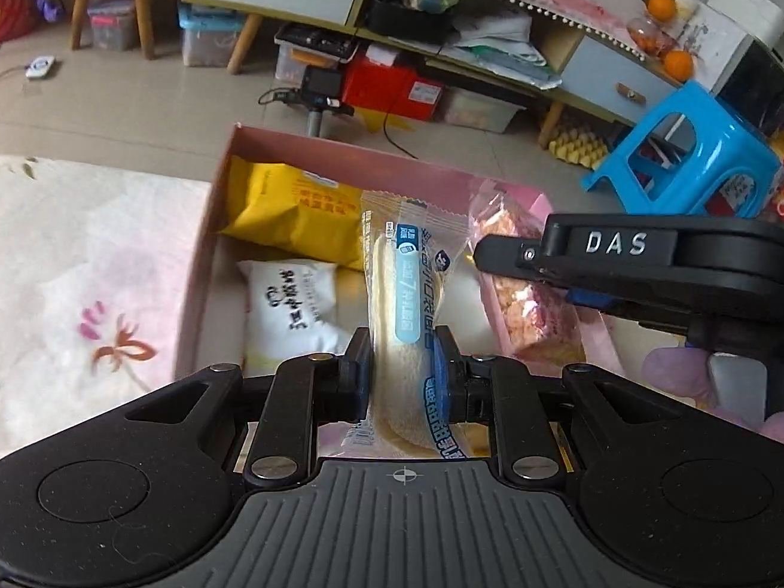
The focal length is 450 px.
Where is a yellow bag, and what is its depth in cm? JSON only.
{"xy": [292, 204], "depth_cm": 25.2}
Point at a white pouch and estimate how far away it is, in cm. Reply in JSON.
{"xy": [289, 306], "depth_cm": 22.5}
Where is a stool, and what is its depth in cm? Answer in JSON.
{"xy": [711, 152], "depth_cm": 84.8}
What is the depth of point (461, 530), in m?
0.047
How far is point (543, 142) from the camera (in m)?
1.265
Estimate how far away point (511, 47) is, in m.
1.014
